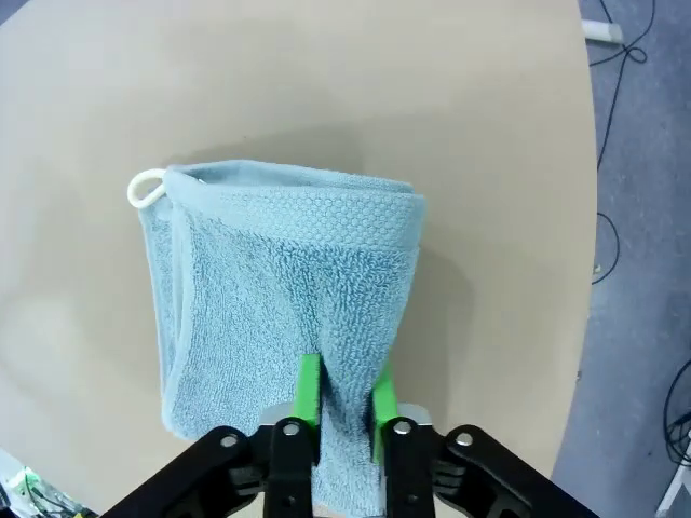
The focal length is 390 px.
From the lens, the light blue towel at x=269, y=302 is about 17.6 cm away.
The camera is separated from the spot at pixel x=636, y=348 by 95.6 cm.
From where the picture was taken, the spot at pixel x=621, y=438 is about 101.8 cm away.
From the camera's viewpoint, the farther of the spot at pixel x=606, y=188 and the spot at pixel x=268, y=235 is the spot at pixel x=606, y=188.
